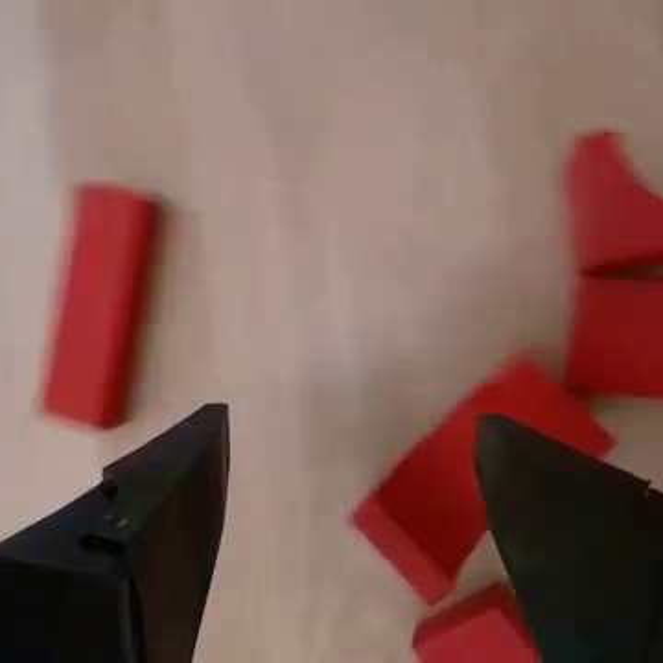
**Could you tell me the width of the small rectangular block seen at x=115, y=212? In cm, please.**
about 2.6 cm

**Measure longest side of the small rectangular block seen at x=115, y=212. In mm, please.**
about 74 mm

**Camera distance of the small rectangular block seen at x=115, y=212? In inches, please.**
about 7.1 in

